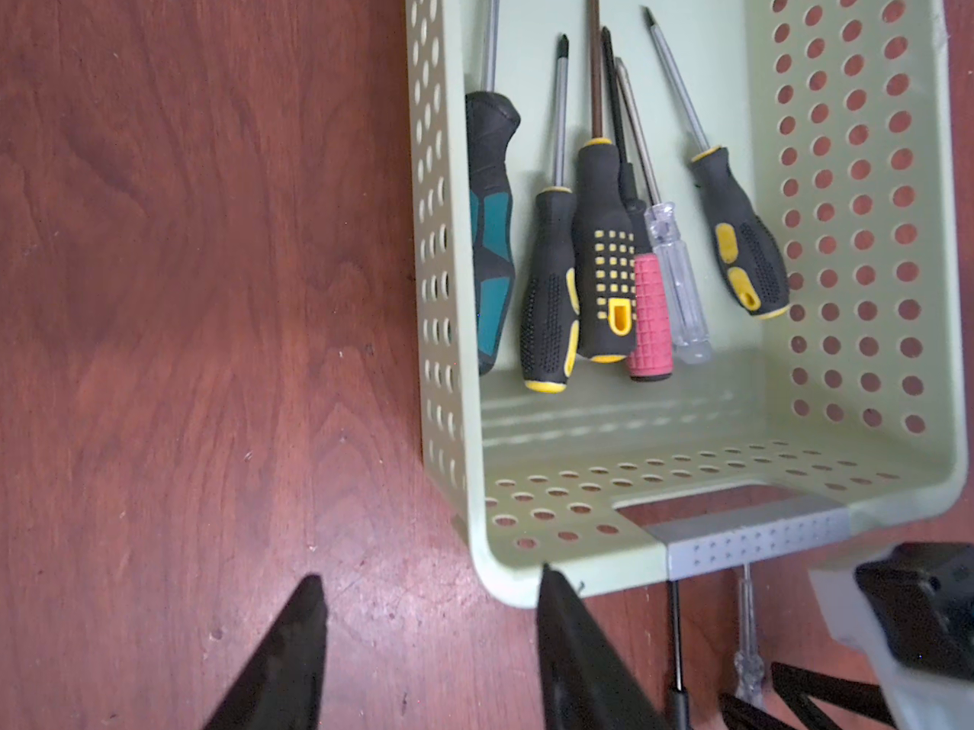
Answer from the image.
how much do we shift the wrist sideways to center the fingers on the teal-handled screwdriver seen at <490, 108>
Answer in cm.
2.1 centimetres to the right, more or less.
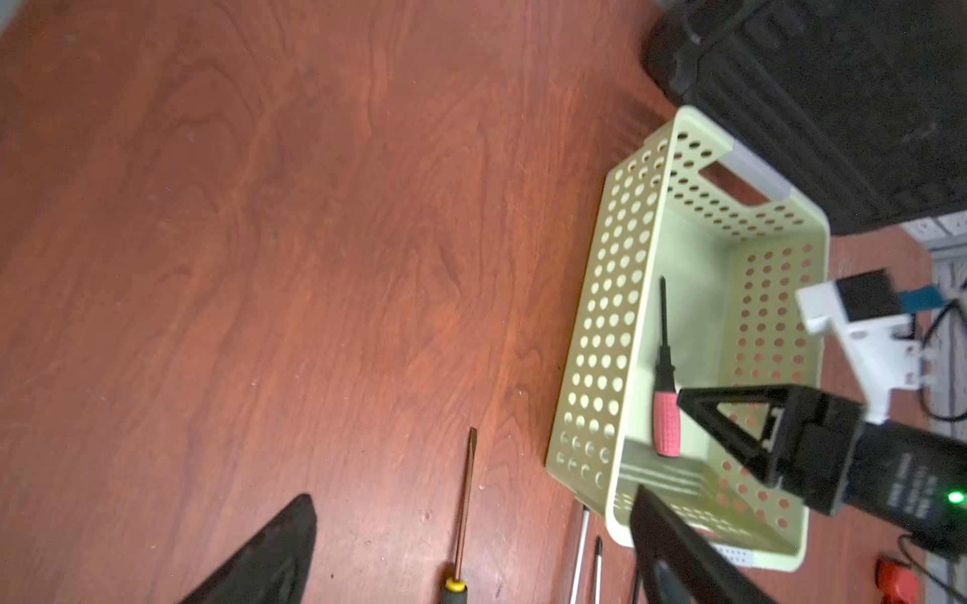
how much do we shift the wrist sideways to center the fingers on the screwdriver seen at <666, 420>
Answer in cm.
17.1 centimetres to the right, more or less.
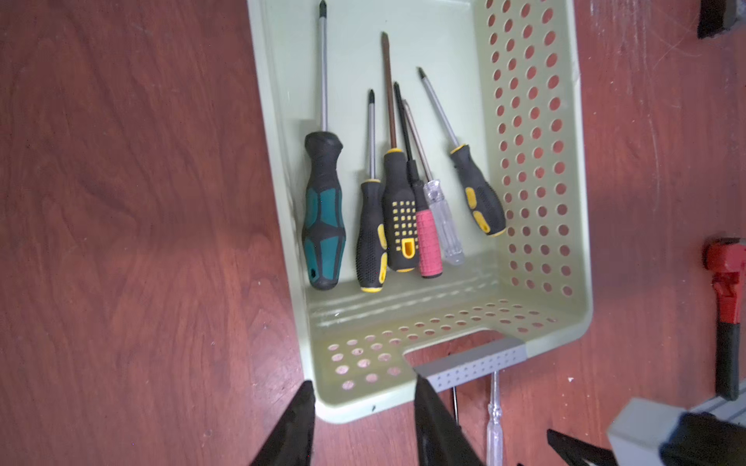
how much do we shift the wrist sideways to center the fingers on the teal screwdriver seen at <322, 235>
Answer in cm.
3.2 centimetres to the left, more or less.
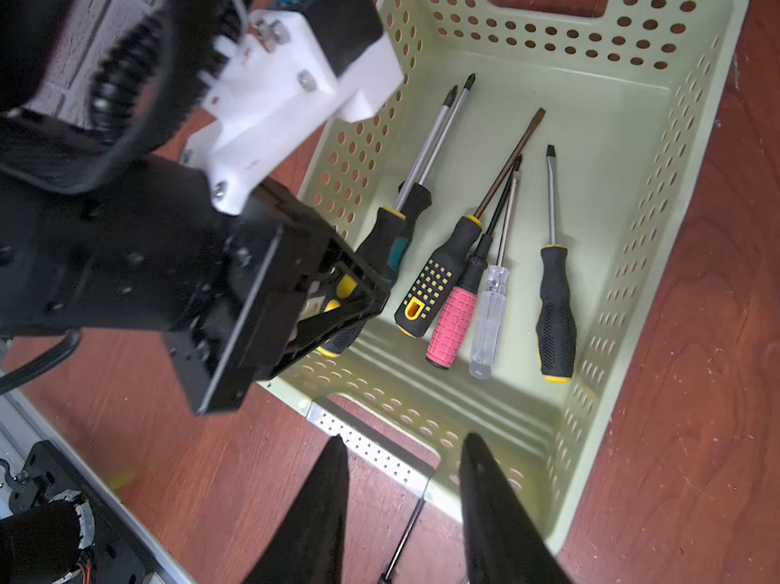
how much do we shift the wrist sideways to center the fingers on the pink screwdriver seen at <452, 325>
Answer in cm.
2.8 centimetres to the right, more or less.
